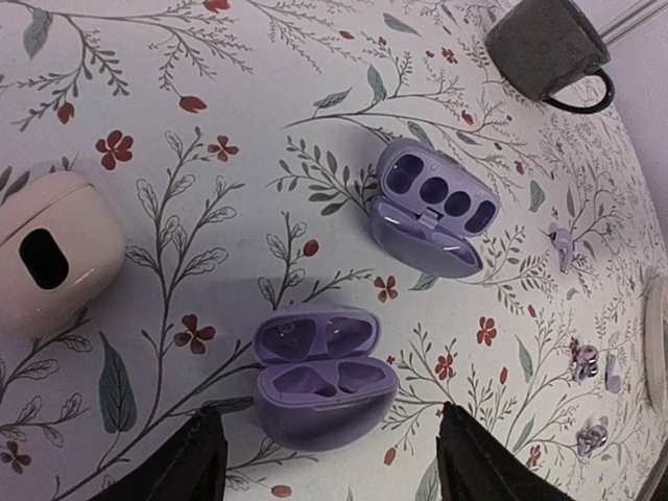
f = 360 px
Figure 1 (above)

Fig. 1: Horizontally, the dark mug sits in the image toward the right.
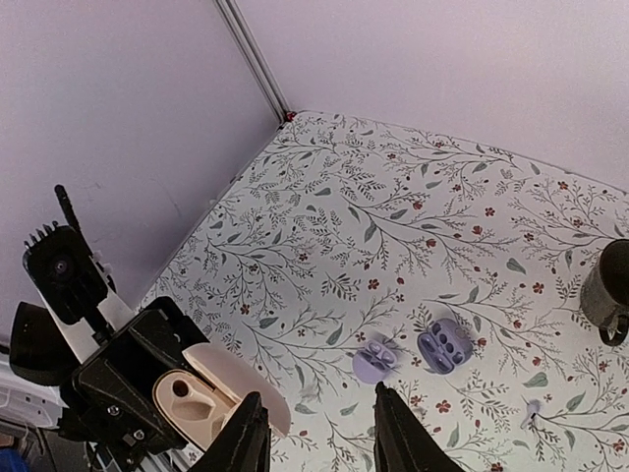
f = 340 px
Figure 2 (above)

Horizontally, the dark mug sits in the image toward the right.
